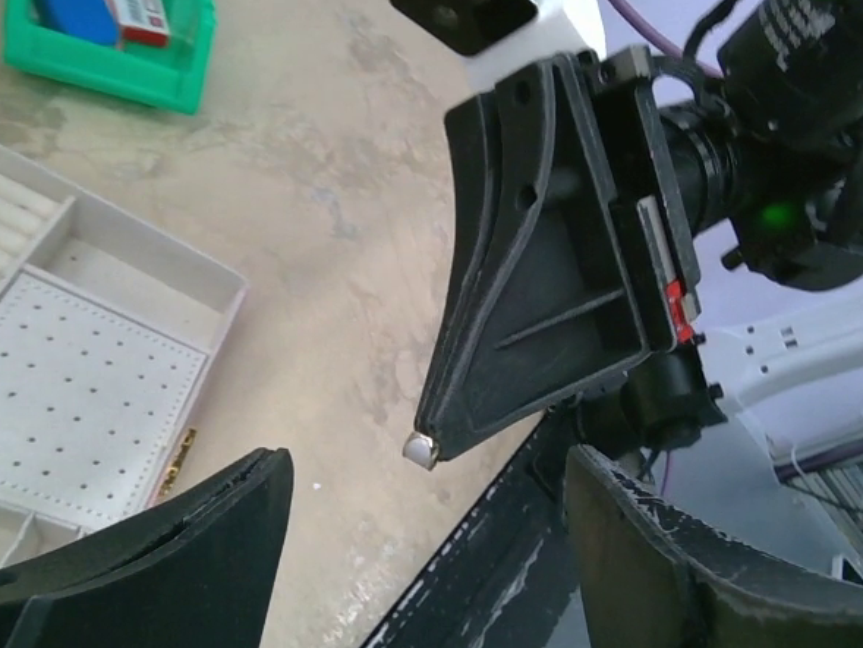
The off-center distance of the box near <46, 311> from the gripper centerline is 195 mm to the left.
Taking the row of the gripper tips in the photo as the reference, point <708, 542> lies below it.
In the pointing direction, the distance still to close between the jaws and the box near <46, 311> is 140 mm.
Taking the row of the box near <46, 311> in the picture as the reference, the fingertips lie below it.
